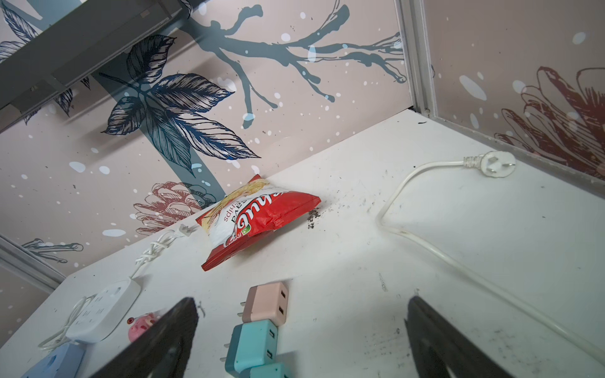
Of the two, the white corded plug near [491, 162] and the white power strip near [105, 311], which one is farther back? The white power strip is the farther one.
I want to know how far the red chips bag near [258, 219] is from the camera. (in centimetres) The red chips bag near [258, 219] sits about 31 cm away.
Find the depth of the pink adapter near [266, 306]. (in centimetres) 24 cm.
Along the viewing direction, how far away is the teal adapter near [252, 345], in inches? I'd estimate 8 in.
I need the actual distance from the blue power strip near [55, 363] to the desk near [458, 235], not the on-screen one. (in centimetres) Just about 60 cm.
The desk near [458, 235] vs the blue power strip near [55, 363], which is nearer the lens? Closer: the desk
